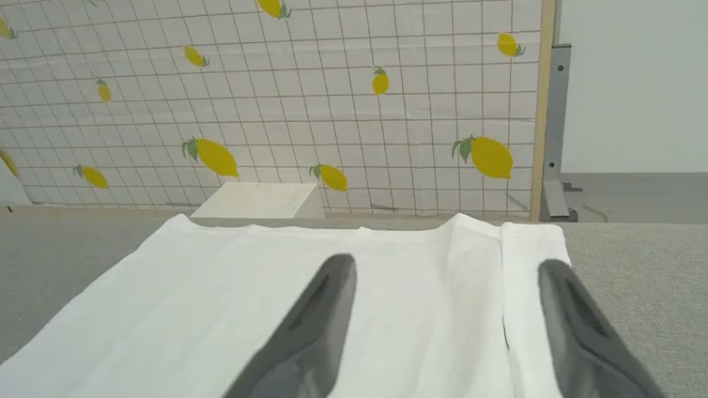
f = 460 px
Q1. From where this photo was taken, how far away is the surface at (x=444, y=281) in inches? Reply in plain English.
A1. The camera sees the surface at (x=444, y=281) at a depth of 13.7 inches.

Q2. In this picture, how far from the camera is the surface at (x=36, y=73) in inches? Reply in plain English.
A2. The camera sees the surface at (x=36, y=73) at a depth of 43.3 inches.

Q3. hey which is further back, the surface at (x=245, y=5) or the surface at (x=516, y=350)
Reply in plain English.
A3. In terms of distance to the camera, between the surface at (x=245, y=5) and the surface at (x=516, y=350) the larger belongs to the surface at (x=245, y=5).

